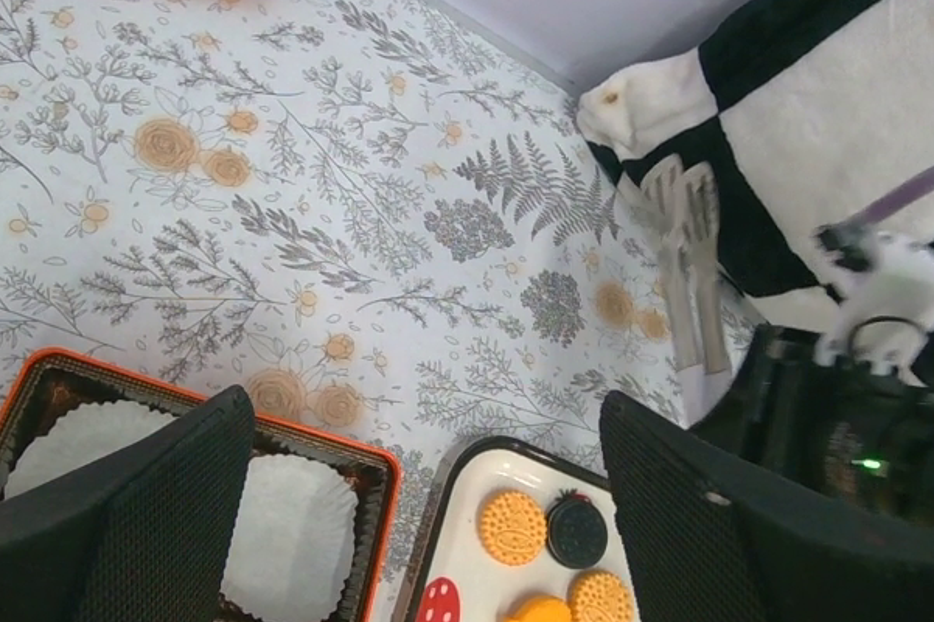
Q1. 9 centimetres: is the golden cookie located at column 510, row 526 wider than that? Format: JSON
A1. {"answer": false}

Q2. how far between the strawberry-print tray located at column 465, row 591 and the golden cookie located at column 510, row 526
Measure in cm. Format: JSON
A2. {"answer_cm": 5.0}

